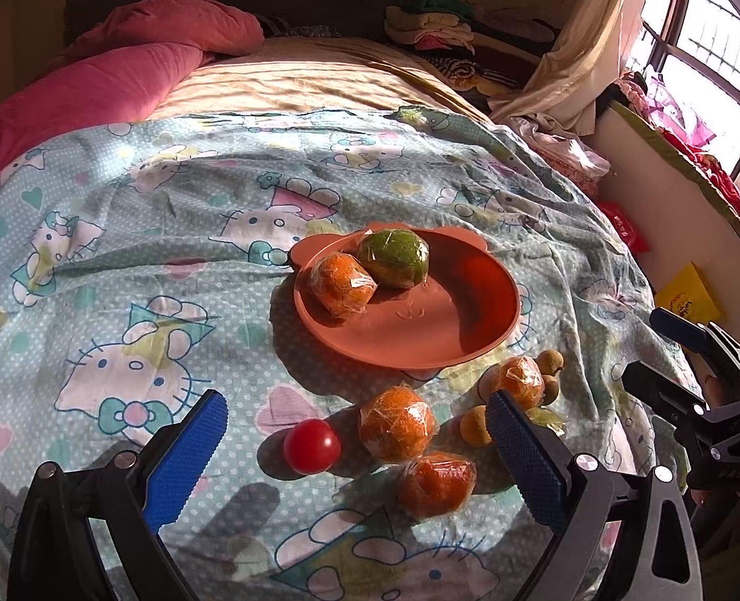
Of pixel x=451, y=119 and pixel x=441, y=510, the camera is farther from pixel x=451, y=119.
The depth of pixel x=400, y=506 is 14.8 cm.
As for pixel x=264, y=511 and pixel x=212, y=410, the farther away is pixel x=264, y=511.
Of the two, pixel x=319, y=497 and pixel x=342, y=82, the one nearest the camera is pixel x=319, y=497.
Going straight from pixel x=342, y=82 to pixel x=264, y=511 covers 76.8 cm.
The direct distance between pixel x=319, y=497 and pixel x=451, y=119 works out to 53.7 cm.
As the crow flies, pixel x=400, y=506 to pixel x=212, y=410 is 11.5 cm.
